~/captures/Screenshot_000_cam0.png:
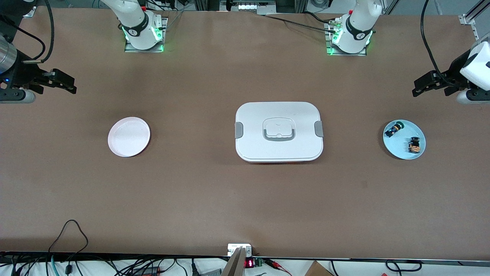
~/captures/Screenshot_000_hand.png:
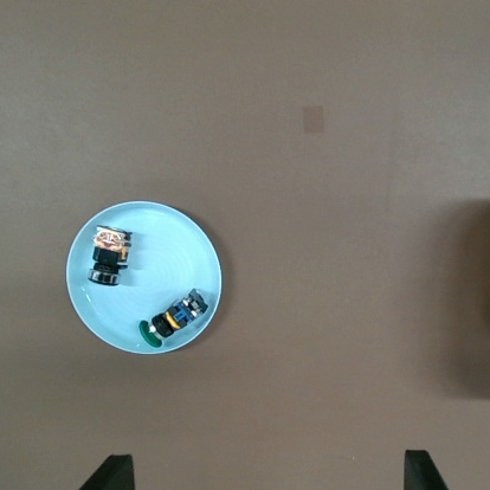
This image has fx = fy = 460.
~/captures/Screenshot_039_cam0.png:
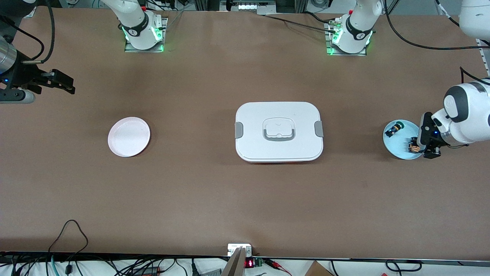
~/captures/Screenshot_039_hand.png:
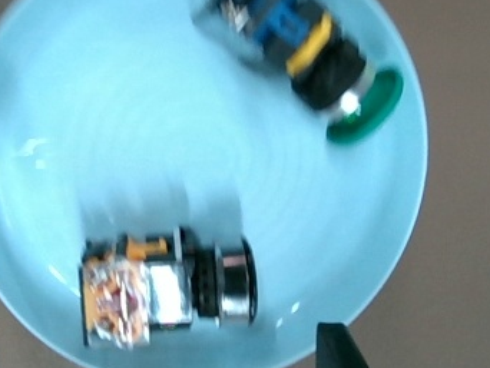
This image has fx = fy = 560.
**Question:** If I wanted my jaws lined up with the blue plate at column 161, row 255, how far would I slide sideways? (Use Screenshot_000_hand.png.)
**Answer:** left: 16.1 cm

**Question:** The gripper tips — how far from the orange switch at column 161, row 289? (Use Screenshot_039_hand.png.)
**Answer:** 4.5 cm

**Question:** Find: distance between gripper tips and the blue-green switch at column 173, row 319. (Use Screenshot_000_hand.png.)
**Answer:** 39.7 cm

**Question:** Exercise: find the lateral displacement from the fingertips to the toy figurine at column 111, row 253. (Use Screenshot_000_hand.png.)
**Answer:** left: 21.0 cm

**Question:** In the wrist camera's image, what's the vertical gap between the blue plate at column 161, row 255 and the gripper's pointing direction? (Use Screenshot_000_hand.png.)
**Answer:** up: 6.9 cm

